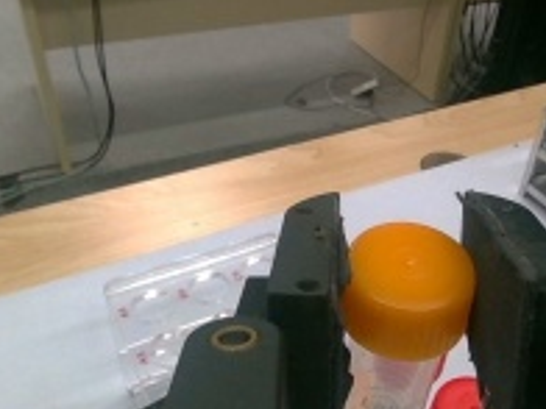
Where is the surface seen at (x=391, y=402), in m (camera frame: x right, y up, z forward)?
(0.022, -0.036, 0.106)

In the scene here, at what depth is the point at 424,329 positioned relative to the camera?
0.091 metres

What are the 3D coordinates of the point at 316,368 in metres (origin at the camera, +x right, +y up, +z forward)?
(0.006, -0.021, 0.077)

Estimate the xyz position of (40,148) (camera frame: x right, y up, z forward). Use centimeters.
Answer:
(-62.8, 14.9, 173.9)

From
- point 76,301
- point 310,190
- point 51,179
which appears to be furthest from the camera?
point 51,179

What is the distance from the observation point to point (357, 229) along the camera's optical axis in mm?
394

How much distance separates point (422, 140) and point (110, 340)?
1.050 feet

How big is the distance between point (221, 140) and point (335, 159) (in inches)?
51.10

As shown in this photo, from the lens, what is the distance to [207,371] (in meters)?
0.065

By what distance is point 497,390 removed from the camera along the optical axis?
0.084 m

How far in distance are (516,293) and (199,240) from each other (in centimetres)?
32.0

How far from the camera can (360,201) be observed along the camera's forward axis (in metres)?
0.418

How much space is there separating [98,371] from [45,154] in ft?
4.994

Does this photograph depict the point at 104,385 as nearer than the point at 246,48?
Yes

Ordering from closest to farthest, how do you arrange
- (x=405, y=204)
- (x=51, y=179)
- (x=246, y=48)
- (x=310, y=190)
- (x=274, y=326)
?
(x=274, y=326) < (x=405, y=204) < (x=310, y=190) < (x=51, y=179) < (x=246, y=48)

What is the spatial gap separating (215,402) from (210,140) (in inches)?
68.16

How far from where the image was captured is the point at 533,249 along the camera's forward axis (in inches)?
3.25

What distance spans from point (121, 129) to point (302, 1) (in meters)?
0.637

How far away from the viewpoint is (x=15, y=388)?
11.84 inches

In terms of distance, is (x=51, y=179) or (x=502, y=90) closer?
(x=502, y=90)

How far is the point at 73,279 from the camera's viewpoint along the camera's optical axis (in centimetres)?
35.9

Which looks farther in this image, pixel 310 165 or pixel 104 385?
pixel 310 165

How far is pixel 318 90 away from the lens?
2045 mm
